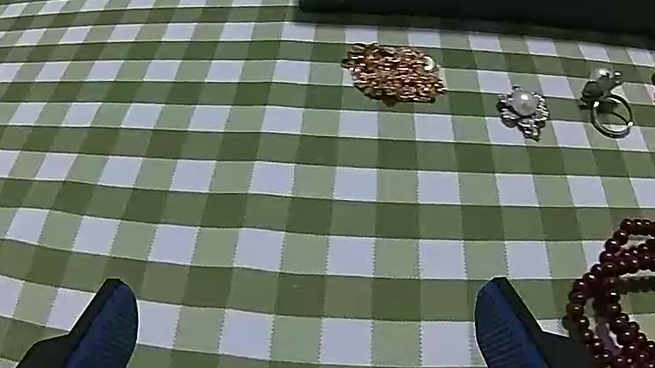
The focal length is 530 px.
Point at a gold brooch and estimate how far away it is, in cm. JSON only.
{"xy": [391, 74], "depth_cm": 21.4}
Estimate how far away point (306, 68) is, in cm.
22.5
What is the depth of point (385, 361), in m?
0.140
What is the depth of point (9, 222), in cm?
17.3
